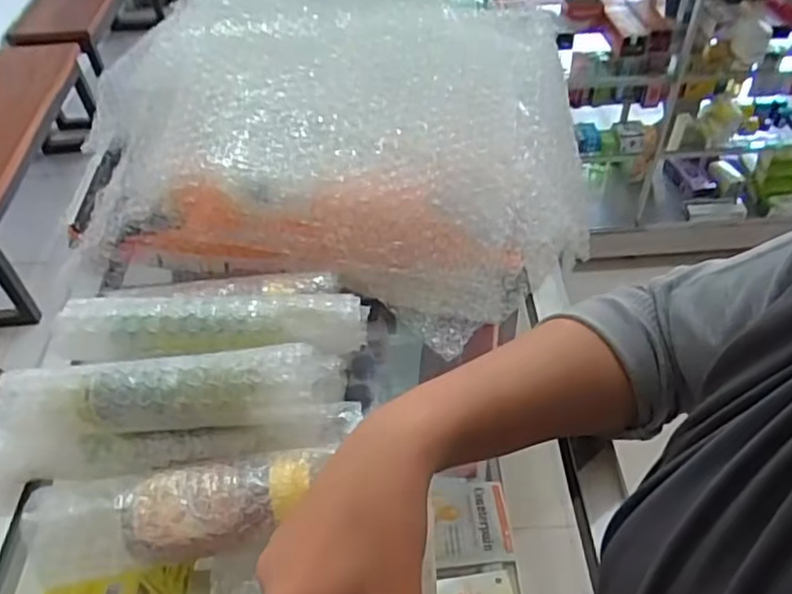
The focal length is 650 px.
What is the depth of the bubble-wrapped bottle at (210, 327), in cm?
42.0
